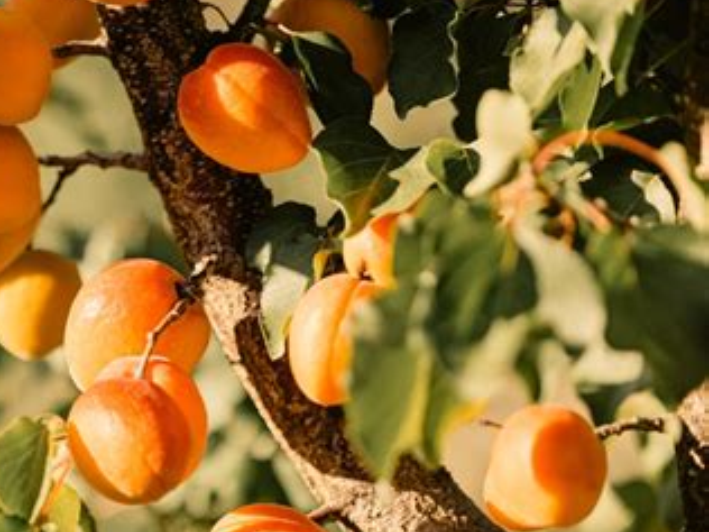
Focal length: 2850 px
Length of the ripe orange apricot near column 131, row 319 (longest side) (centimetres)?
~4.6 cm.
Give me the range from the camera to the ripe orange apricot near column 131, row 319. Answer in centimetres.
~94.5 cm.
